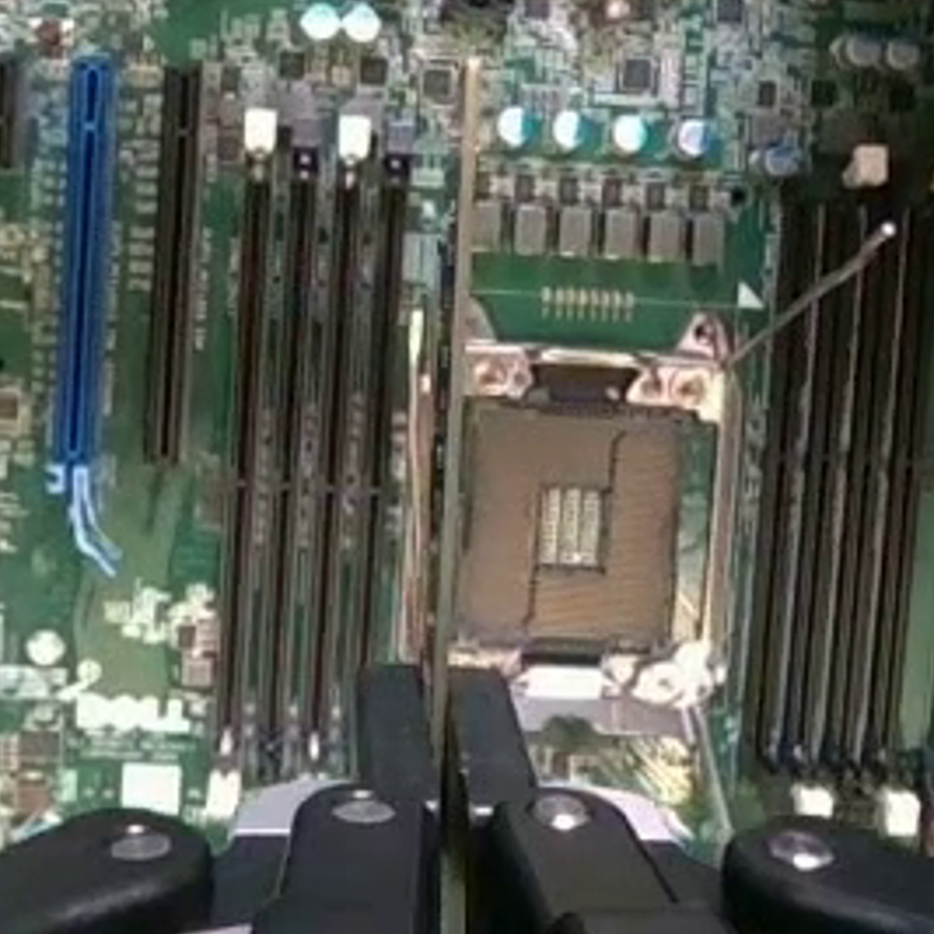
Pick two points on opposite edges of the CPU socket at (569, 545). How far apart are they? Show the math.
Physical size ≈ 5.4 cm
Edge pixels: (564, 639), (577, 412)
Apparent size = √((577 - 564)² + (639 - 412)²) = 227 px
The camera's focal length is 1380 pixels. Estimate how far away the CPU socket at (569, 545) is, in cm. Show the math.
Distance = focal length · physical size / apparent size = 1380 · 5.4 / 227 = 32.8 cm
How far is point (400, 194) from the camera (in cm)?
31.2
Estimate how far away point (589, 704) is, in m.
0.32
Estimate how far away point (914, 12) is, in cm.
32.0
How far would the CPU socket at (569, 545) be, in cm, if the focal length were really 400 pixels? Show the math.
Distance = focal length · physical size / apparent size = 400 · 5.4 / 227 = 9.5 cm
